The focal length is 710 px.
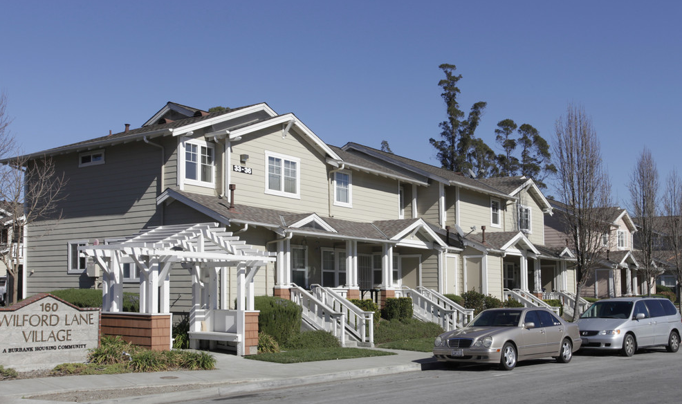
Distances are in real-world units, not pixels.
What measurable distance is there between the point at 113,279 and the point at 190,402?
6214mm

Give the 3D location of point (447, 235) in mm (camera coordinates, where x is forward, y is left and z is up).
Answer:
(31133, -4701, -1485)

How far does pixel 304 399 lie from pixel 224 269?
8.88 meters

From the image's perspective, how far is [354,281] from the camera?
24639mm

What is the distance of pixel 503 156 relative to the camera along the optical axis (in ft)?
219

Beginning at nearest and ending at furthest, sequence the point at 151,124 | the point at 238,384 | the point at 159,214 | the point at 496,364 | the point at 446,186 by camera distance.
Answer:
the point at 238,384
the point at 496,364
the point at 159,214
the point at 151,124
the point at 446,186

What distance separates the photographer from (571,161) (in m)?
30.2

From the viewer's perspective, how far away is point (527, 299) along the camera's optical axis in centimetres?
3302

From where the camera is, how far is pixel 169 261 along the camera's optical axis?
16.6 metres

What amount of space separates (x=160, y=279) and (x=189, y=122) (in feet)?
23.8

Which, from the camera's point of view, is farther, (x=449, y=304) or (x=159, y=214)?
(x=449, y=304)

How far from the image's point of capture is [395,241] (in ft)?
85.4

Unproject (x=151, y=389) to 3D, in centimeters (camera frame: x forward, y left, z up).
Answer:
(1236, 327, -325)

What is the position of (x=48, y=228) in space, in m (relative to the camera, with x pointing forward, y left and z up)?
(24.71, 10.03, -0.92)

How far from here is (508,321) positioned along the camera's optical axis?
55.6 ft

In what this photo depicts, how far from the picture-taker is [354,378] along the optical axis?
15.1 meters

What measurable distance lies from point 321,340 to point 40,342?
8.11 m

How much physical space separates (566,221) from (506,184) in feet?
23.3

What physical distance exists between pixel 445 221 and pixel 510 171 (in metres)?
35.3

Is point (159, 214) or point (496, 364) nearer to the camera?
point (496, 364)

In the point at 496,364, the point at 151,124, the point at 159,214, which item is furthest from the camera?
the point at 151,124

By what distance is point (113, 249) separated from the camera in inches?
650
